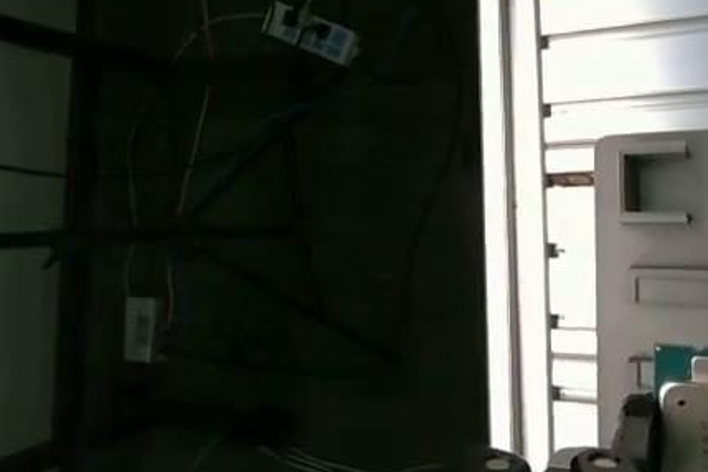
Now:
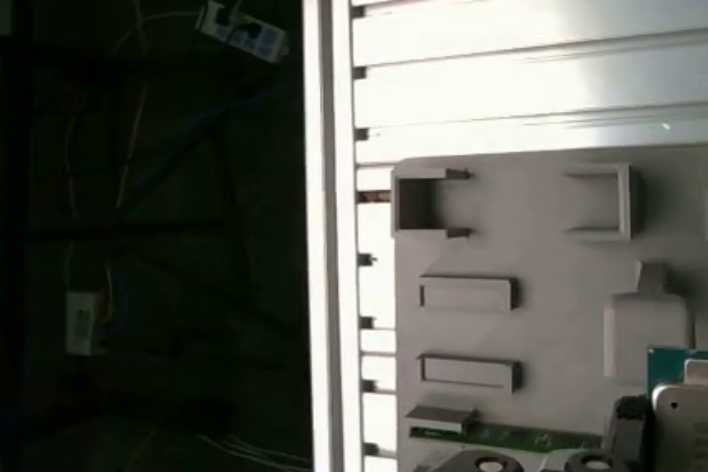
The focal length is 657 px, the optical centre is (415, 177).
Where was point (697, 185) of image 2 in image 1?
out of view
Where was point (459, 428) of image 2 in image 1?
hidden
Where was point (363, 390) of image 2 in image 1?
[553, 397]
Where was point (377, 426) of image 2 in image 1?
[570, 439]
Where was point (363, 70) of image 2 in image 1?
[547, 39]
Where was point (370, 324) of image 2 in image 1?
[556, 323]
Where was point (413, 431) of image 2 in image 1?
hidden
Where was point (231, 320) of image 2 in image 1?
[295, 329]
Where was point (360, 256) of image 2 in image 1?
[548, 246]
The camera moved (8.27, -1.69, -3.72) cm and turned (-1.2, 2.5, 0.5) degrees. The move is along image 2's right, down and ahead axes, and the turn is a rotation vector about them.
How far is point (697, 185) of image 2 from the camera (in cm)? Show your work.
Match in image 1: out of view, so can't triangulate
Estimated depth ≈ 31.3 cm
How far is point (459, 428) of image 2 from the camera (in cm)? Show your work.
Match in image 1: hidden, so can't triangulate
Estimated depth ≈ 31.7 cm
